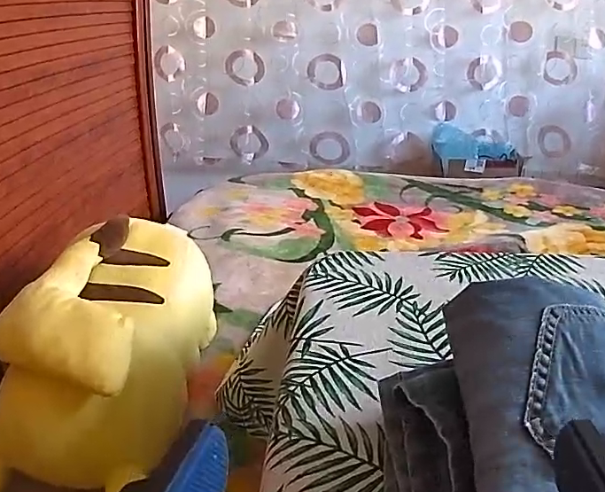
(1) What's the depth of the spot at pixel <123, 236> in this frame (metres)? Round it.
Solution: About 0.63 metres from the camera.
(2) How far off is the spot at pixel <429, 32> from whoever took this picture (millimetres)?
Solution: About 1903 millimetres from the camera.
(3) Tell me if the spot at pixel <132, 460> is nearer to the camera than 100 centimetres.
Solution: yes
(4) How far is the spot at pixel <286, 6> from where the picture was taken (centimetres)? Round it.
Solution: 190 centimetres.
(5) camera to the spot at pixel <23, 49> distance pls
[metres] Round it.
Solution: That's 0.69 metres.
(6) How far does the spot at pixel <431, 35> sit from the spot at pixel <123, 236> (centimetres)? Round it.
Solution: Best guess: 164 centimetres.
